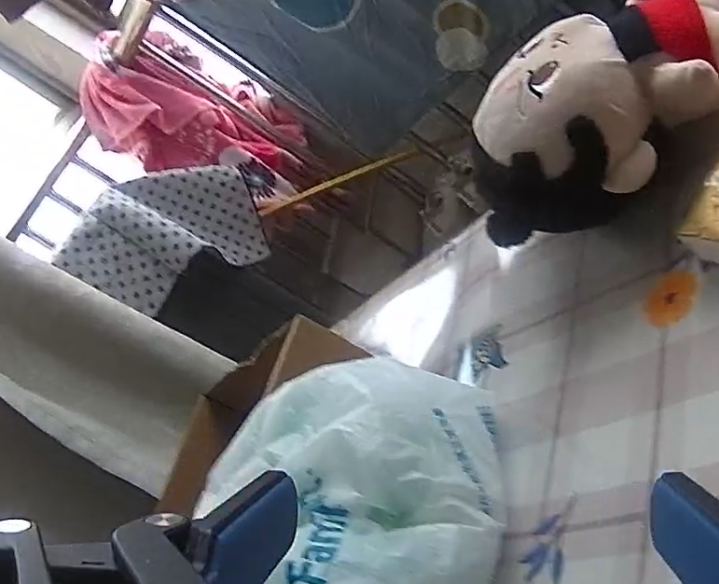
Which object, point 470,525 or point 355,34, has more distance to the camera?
Between point 470,525 and point 355,34, the one lying at greater depth is point 355,34.
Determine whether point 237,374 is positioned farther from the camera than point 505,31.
no
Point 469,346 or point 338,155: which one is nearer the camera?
Of the two, point 469,346 and point 338,155, the one nearest the camera is point 469,346.
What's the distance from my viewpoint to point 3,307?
Seen from the camera, point 3,307 lies at a depth of 110.3 centimetres.
